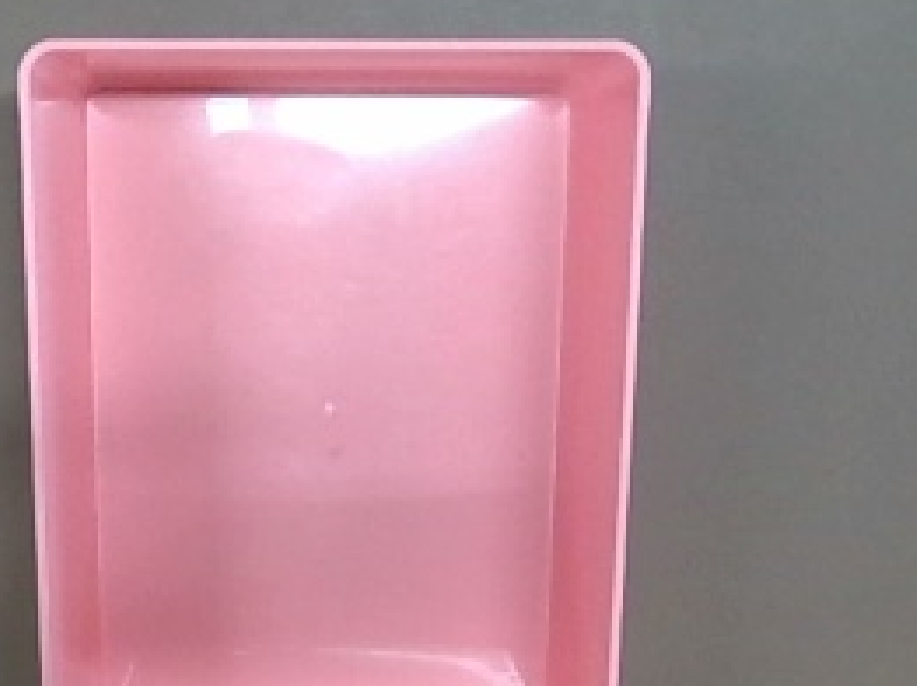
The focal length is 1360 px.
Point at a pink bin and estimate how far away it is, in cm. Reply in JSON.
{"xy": [334, 271], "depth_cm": 62.4}
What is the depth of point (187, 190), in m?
0.616
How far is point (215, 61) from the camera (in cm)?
54.2
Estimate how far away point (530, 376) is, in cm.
63.5
